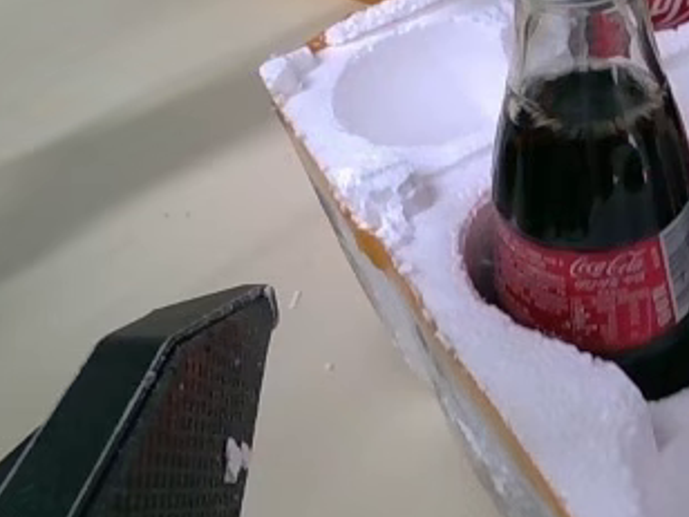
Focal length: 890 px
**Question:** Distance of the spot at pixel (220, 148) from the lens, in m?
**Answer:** 0.426 m.

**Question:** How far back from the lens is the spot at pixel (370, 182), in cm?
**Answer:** 23.0 cm.

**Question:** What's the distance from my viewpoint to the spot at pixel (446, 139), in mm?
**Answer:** 264 mm.

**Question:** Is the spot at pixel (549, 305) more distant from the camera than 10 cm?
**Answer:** Yes.

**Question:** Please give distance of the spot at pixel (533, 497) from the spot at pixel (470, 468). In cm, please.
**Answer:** 8.7 cm.

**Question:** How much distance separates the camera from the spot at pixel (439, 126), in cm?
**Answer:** 26.7 cm.

